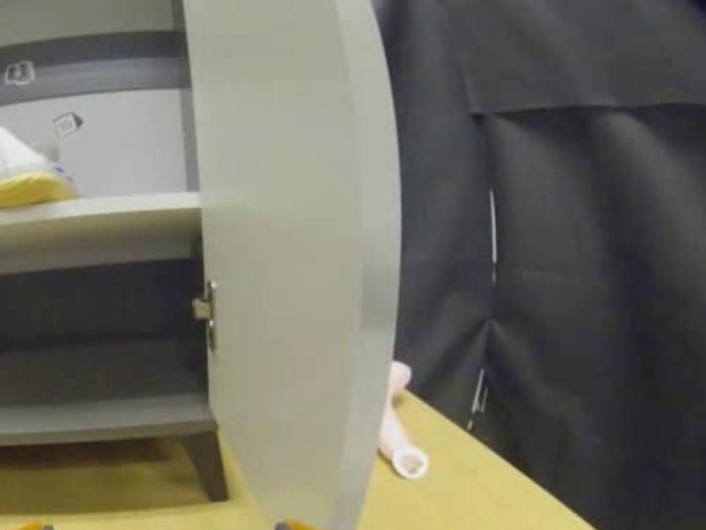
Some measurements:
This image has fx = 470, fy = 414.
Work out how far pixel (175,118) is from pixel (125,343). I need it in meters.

0.365

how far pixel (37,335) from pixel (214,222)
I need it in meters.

0.375

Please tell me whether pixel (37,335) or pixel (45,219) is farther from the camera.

pixel (37,335)

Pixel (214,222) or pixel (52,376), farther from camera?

pixel (52,376)

